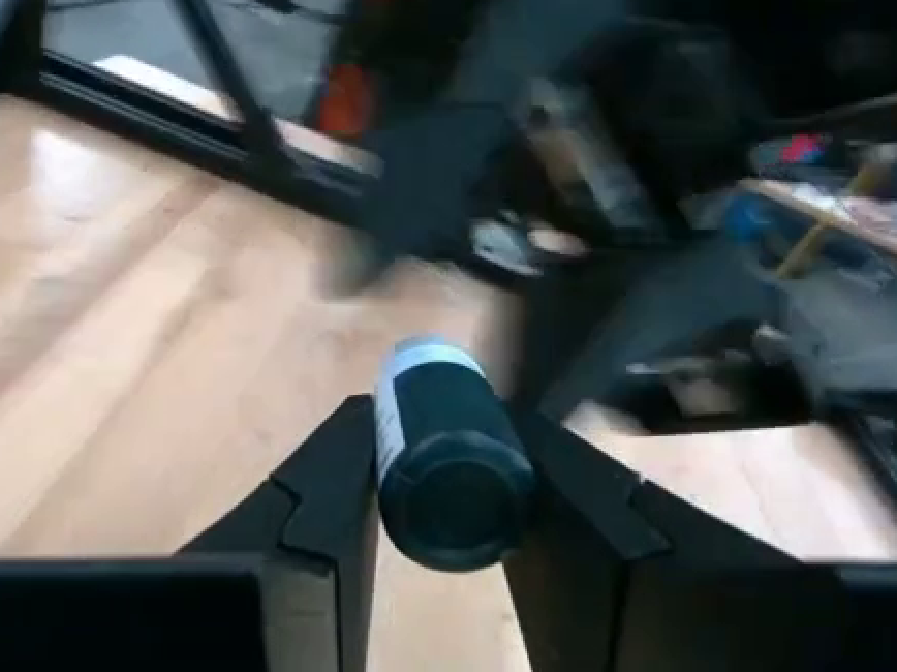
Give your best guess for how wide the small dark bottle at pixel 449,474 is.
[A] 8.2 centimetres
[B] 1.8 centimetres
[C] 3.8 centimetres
B
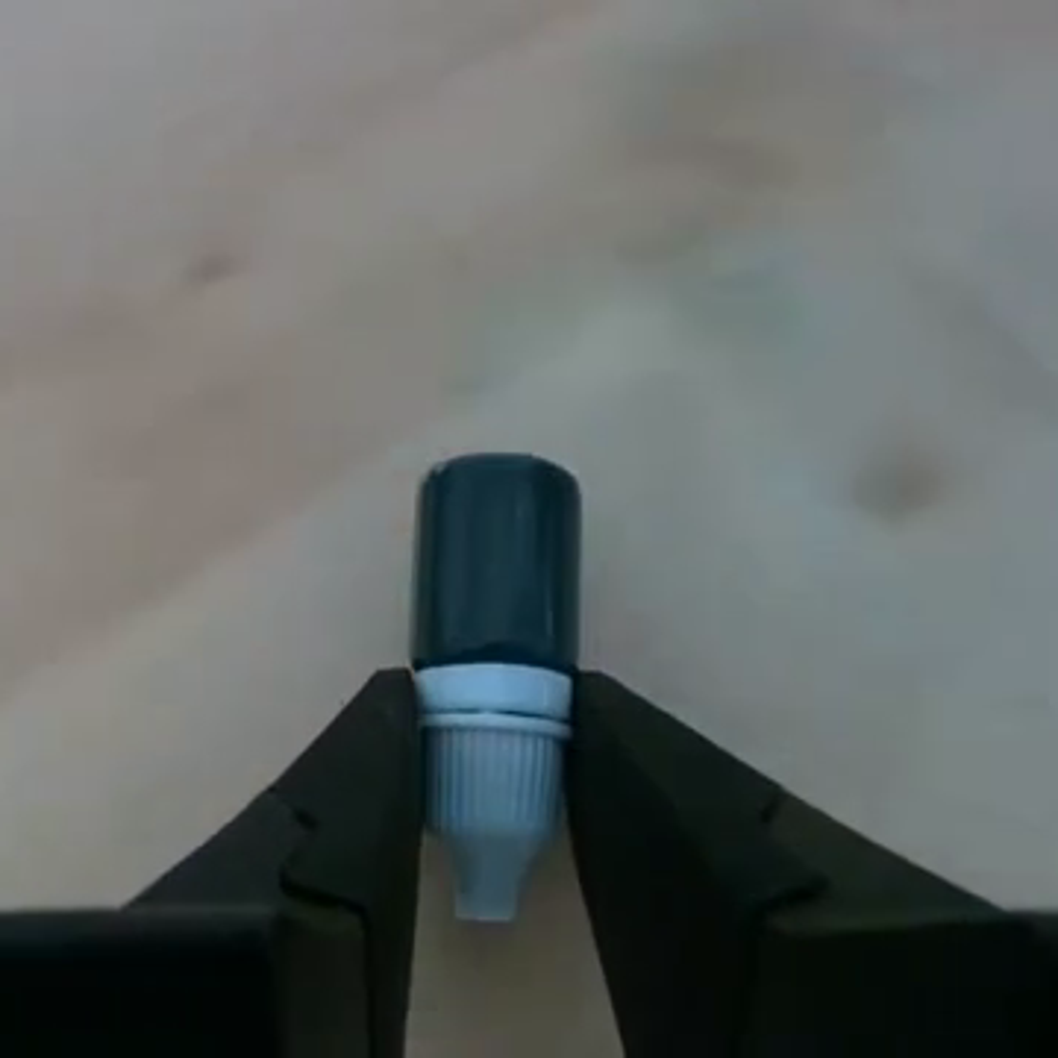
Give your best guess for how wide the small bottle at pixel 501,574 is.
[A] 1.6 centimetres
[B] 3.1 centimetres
A
